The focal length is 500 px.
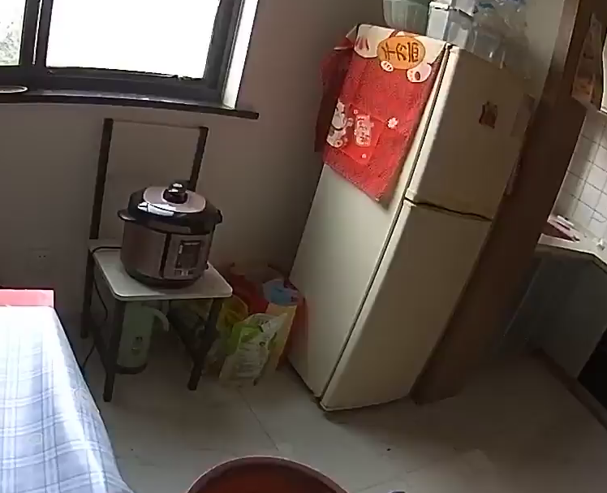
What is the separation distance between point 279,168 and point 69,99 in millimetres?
839

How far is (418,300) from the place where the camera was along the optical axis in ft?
5.751

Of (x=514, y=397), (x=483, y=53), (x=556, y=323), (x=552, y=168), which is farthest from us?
(x=556, y=323)

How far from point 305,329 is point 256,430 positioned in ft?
1.498

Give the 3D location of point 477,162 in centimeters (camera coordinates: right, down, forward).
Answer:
(58.2, -29.3, 157.0)

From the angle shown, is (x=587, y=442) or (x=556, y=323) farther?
(x=556, y=323)

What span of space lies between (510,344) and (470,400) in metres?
0.715

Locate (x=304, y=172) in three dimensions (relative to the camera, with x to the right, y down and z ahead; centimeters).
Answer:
(1.3, -29.6, 200.3)

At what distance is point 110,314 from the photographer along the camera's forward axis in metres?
1.473

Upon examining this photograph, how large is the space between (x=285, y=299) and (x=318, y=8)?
111.0 centimetres

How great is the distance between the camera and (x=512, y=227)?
1822 mm

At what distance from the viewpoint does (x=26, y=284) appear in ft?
5.114

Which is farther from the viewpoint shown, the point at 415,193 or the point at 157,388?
the point at 157,388

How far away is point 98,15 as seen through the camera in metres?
1.454

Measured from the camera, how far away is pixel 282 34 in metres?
1.695

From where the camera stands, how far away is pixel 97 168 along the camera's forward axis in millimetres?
1531

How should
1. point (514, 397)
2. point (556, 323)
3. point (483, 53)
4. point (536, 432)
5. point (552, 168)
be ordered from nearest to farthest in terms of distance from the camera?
1. point (483, 53)
2. point (552, 168)
3. point (536, 432)
4. point (514, 397)
5. point (556, 323)

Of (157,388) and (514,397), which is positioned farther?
(514,397)

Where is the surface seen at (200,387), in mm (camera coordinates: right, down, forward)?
(-367, 504, 1718)

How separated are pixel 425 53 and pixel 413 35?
0.280ft

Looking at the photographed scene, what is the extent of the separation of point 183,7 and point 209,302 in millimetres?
1070

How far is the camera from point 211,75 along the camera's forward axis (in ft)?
5.868

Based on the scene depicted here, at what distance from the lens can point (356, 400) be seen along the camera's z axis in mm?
1860
